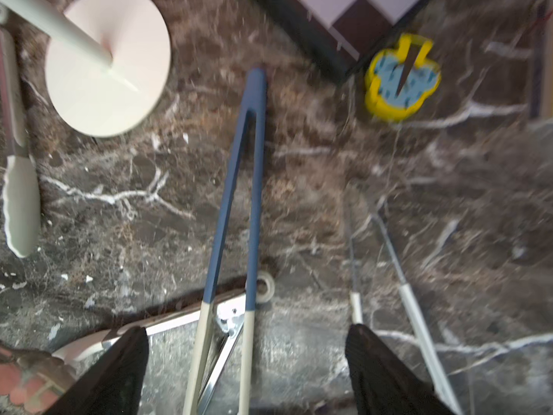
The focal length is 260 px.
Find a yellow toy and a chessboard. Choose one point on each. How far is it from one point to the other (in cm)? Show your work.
Yellow toy: pixel (401, 84), depth ≈ 19.4 cm
Chessboard: pixel (339, 1), depth ≈ 19.1 cm
Difference in the image plane ≈ 7.4 cm
Depth difference = 19.4 - 19.1 = 0.3 cm
Total distance = √(difference in the image plane² + depth difference²) = √(7.4² + 0.3²) = 7.4 cm
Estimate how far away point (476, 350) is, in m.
0.191
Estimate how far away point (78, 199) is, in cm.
26.2
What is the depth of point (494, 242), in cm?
19.2
